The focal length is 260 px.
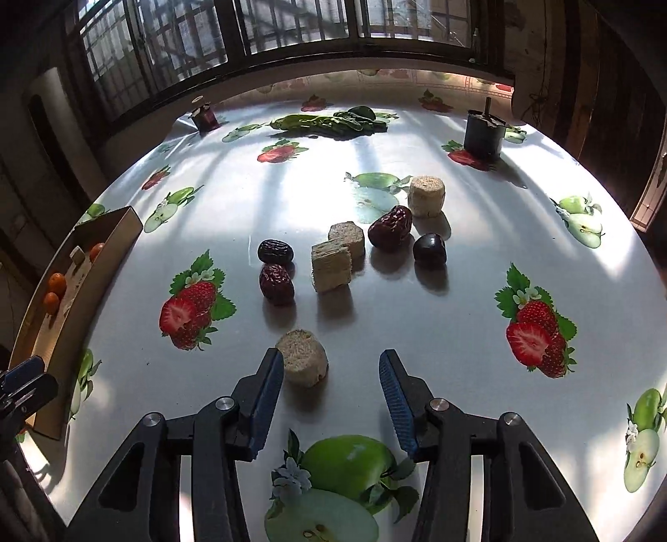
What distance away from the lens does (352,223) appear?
19.3cm

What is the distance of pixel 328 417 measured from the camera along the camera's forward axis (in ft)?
0.422

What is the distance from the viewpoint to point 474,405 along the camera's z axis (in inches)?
4.67

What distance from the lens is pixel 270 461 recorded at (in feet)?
0.379

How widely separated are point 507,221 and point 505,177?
10.1 cm

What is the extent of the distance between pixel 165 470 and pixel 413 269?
183 mm

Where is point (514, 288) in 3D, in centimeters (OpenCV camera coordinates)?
(14.1, 0.0, 15.8)

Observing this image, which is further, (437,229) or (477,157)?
(477,157)

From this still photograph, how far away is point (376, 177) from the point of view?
257 millimetres

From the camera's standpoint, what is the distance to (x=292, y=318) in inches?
6.63

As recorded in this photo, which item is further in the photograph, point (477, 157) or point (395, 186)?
point (477, 157)

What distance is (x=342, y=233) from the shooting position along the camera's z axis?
18.7 centimetres

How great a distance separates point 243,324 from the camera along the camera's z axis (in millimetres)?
170

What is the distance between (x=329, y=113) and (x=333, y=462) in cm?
54.4

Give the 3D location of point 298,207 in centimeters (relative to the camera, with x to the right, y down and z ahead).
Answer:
(-3.0, -7.7, 23.8)

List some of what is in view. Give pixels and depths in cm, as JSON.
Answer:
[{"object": "pale chunk", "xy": [302, 362], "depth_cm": 12.9}, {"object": "glossy table", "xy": [417, 316], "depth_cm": 15.8}]

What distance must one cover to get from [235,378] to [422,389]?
4.47 inches

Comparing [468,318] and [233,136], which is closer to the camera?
[468,318]
